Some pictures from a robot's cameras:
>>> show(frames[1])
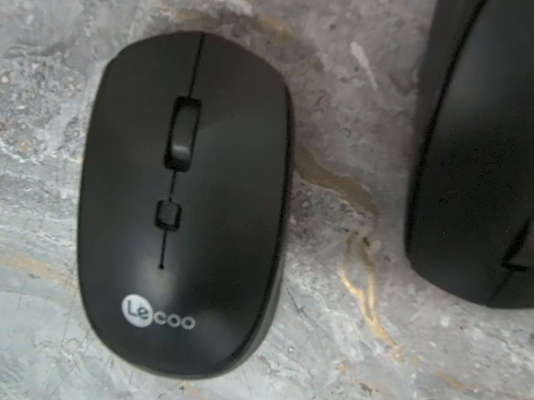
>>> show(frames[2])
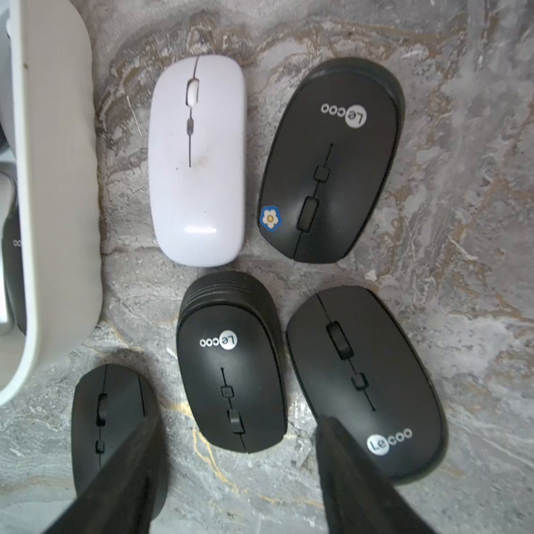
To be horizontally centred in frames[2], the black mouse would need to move left.
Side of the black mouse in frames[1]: left.
